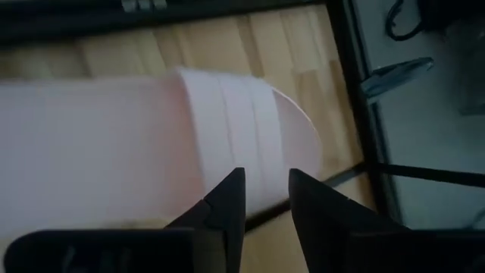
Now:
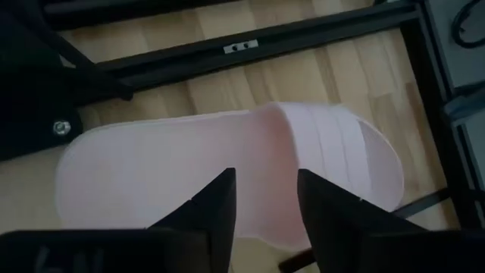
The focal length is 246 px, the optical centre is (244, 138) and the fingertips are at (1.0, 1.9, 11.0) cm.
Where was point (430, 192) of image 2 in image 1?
[348, 168]
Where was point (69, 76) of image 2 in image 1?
out of view
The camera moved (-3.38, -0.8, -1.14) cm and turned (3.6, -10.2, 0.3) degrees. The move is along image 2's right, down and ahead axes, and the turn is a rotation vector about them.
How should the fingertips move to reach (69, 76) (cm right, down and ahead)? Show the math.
Same point in image 1: out of view, so can't triangulate
Depth by eye ≈ 14.7 cm
Right of the camera ≈ -10.6 cm
Down from the camera ≈ -3.8 cm
Offset = (right, down, depth) − fingertips = (-10.6, -3.8, 14.7) − (1.0, 1.9, 11.0) = (-11.6, -5.7, 3.7) cm
Would closing now pinch that exact spot? no
